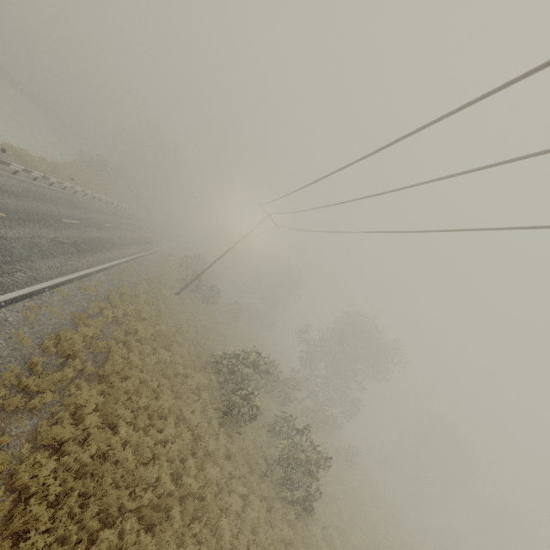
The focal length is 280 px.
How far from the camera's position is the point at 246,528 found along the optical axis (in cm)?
959

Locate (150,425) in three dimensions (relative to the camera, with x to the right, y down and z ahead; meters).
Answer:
(-4.39, 5.33, 9.71)

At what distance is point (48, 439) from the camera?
20.9 ft

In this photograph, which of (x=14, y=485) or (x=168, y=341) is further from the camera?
(x=168, y=341)

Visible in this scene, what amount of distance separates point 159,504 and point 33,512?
366 centimetres

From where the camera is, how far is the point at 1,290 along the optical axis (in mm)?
8758

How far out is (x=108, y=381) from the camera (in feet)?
32.1

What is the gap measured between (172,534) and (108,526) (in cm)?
183

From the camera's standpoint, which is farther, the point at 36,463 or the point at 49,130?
the point at 49,130

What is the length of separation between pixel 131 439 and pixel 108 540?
9.15ft

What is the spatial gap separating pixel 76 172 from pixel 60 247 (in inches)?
874

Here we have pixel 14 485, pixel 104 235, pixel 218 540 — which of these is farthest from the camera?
pixel 104 235

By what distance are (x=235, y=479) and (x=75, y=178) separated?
31257 mm

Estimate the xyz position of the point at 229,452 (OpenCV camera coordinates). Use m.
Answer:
(-2.10, 8.09, 12.53)

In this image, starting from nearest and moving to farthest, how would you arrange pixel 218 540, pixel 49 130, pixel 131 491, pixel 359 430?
pixel 131 491 < pixel 218 540 < pixel 49 130 < pixel 359 430

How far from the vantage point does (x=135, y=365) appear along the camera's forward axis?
11.7 meters

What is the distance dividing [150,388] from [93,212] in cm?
1946

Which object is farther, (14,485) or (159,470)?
(159,470)

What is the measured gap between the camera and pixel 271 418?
20.7m

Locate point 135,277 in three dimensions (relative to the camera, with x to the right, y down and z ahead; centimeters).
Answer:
(-1065, 16, 2097)
